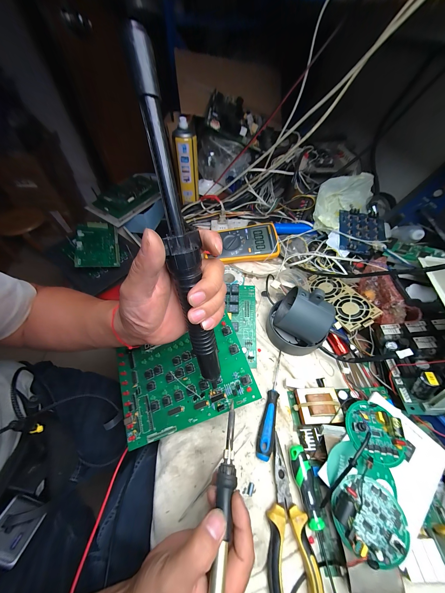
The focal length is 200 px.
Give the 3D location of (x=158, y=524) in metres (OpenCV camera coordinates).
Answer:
(-0.080, 0.283, 0.250)

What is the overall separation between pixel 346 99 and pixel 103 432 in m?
1.059

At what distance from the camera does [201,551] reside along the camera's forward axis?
6.54 inches

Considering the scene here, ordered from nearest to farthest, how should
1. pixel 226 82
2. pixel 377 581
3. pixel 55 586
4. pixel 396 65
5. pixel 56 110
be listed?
pixel 377 581, pixel 55 586, pixel 396 65, pixel 226 82, pixel 56 110

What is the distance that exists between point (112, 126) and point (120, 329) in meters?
1.475

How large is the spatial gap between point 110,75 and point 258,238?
98.6 centimetres

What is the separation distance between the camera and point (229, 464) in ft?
0.726

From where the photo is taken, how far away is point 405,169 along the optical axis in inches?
21.98

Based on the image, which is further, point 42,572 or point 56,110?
point 56,110

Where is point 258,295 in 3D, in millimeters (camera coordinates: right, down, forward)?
(81, -3, 450)

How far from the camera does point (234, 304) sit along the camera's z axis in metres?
0.383

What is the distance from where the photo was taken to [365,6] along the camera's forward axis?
307 mm

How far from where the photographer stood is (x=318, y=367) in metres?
0.365

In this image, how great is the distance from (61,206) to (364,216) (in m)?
1.546

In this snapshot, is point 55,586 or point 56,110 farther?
point 56,110

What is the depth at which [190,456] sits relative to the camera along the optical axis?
283 millimetres

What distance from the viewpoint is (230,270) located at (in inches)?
17.55

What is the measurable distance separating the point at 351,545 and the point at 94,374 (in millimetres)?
521

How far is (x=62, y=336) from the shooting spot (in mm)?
267

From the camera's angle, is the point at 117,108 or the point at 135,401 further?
the point at 117,108

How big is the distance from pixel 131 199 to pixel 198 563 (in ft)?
2.928

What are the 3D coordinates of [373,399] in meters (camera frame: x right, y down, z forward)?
(0.219, 0.150, 0.292)

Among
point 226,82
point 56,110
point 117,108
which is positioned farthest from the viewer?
point 56,110
